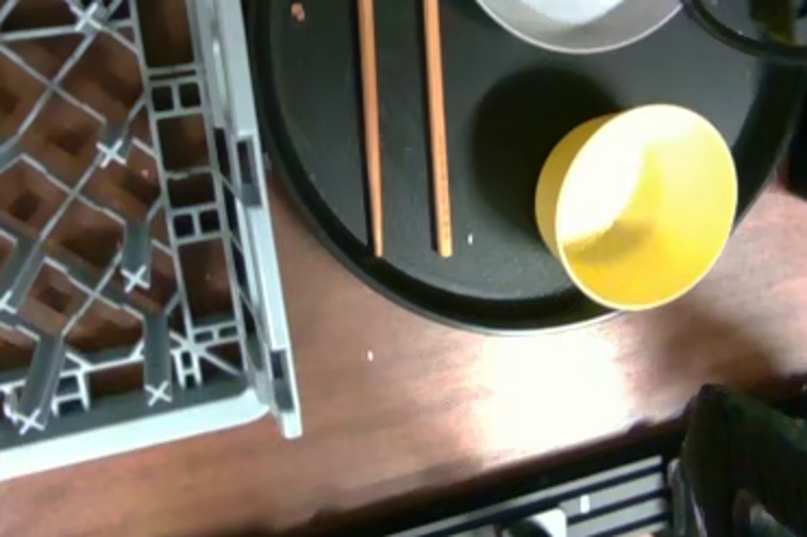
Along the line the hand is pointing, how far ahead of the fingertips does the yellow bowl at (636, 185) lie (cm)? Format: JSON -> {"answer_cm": 33.3}
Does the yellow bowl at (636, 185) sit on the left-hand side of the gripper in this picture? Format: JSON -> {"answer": false}
